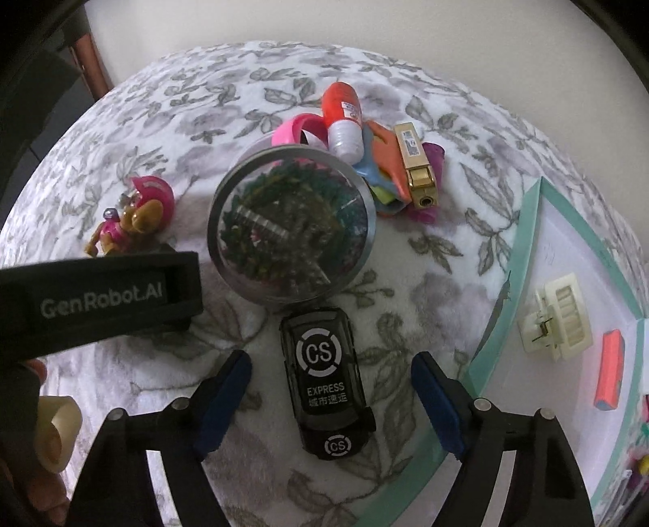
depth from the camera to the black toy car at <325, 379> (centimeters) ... 8.8
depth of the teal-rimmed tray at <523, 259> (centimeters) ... 11.0
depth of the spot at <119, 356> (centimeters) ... 10.8
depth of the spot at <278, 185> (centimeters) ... 8.4
